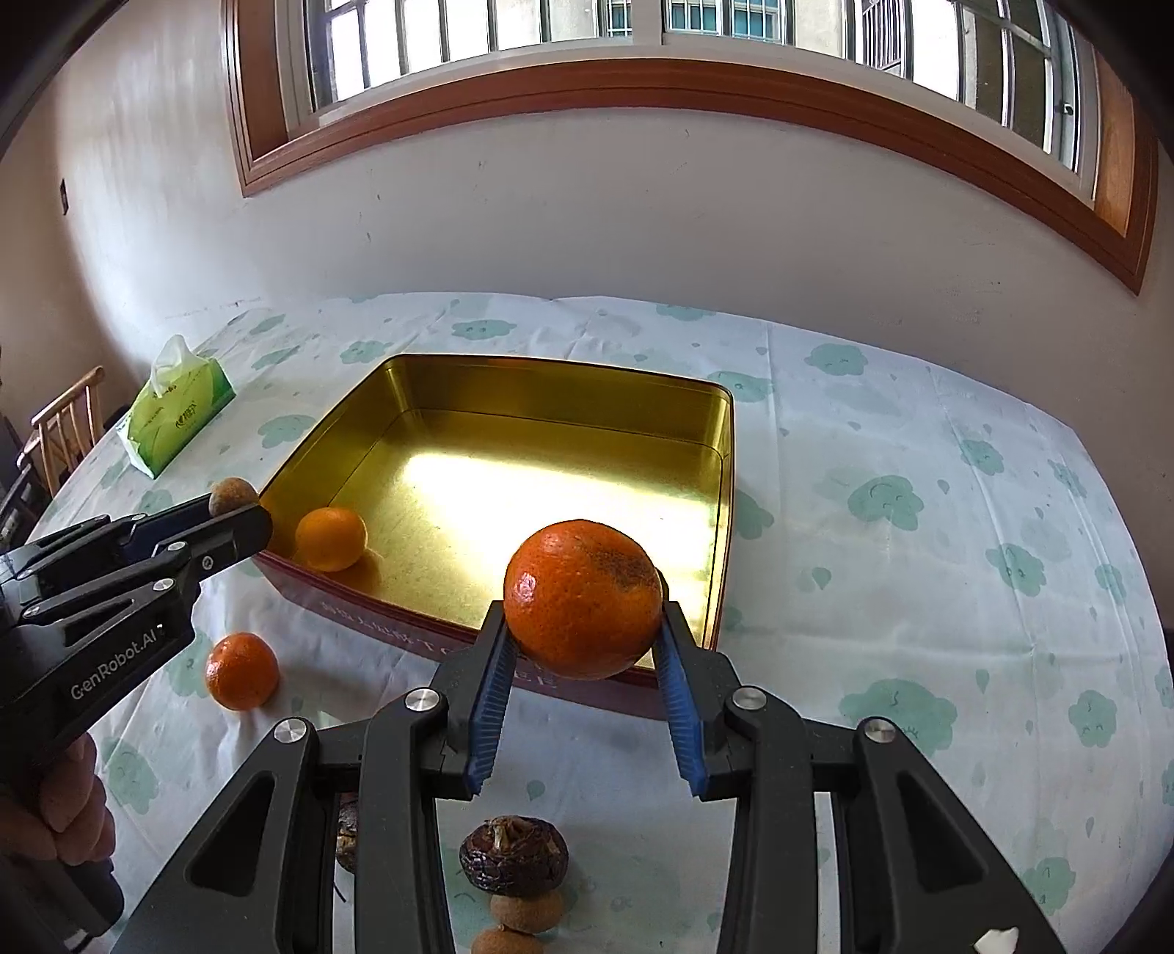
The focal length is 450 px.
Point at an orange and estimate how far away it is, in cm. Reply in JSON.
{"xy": [580, 584], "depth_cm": 9.9}
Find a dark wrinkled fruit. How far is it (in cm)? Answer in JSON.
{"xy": [511, 856], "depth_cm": 11.0}
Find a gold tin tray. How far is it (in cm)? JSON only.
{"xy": [458, 455], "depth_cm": 28.8}
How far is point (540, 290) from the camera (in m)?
0.587
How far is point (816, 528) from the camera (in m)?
0.235
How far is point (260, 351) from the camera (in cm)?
45.5
